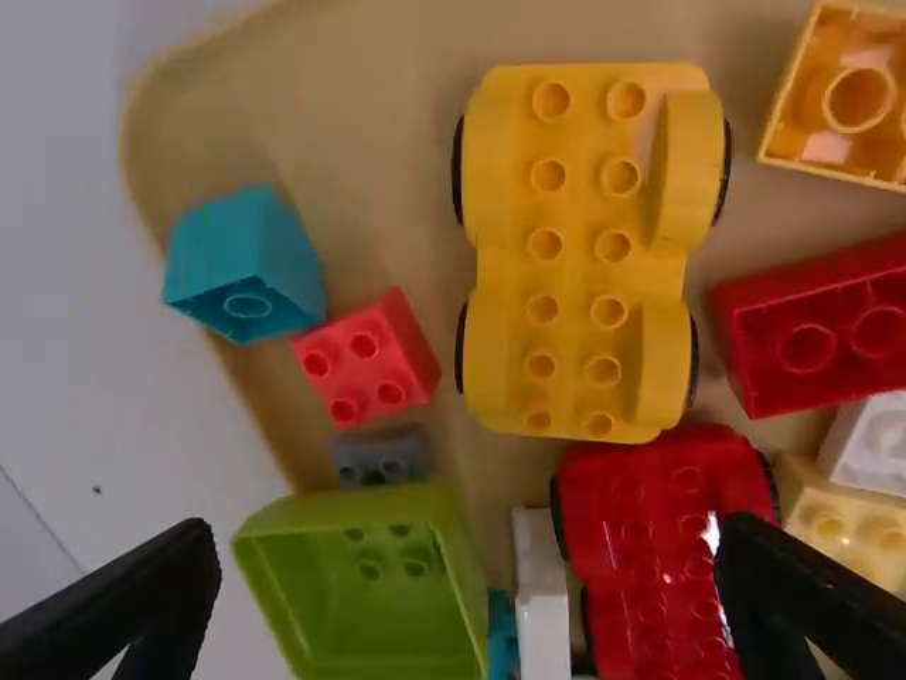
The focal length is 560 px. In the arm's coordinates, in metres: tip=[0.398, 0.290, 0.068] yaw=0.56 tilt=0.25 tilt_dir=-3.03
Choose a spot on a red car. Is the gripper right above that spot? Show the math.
Red car: at (651, 546)
Where the gripper would land: (514, 405)
Error right in the image ≈ 0.041 m
Error up in the image ≈ -0.047 m
Image right, in the arm's axes = (cos(yaw), sin(yaw)) = (cos(0.56), sin(0.56)) = (0.847, 0.531)
Image up, in the arm's axes = (-sin(yaw), cos(yaw)) = (-0.531, 0.847)
Move = error right * image right + error up * image up = 0.041 * (0.847, 0.531) + (-0.047) * (-0.531, 0.847) = (0.060, -0.018) m
Target = tip + move = (0.398, 0.290) + (0.060, -0.018) = (0.458, 0.272) m
Length of the move = sqrt(0.060^2 + (-0.018)^2) = 0.063 m
Lined up (within 0.02 m)? 0.063 >= 0.02, so no
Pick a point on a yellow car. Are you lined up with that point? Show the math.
Yellow car: at (574, 255)
Where the gripper would land: (514, 405)
Error right in the image ≈ 0.014 m
Error up in the image ≈ 0.039 m
Image right, in the arm's axes = (cos(yaw), sin(yaw)) = (cos(0.56), sin(0.56)) = (0.847, 0.531)
Image up, in the arm's axes = (-sin(yaw), cos(yaw)) = (-0.531, 0.847)
Move = error right * image right + error up * image up = 0.014 * (0.847, 0.531) + 0.039 * (-0.531, 0.847) = (-0.009, 0.040) m
Target = tip + move = (0.398, 0.290) + (-0.009, 0.040) = (0.389, 0.330) m
Length of the move = sqrt((-0.009)^2 + 0.040^2) = 0.041 m
Lined up (within 0.02 m)? 0.041 >= 0.02, so no
